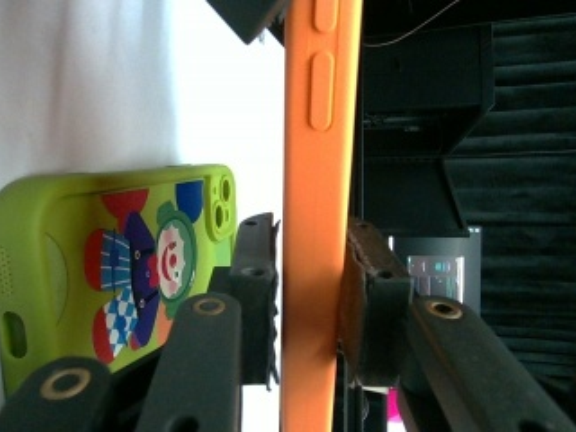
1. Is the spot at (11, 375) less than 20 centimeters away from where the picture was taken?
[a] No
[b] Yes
b
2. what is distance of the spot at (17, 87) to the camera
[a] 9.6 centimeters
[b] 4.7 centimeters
a
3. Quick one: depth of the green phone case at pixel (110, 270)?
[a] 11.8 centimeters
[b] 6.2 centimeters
a
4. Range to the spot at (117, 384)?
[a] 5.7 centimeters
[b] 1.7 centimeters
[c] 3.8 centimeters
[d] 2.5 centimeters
a
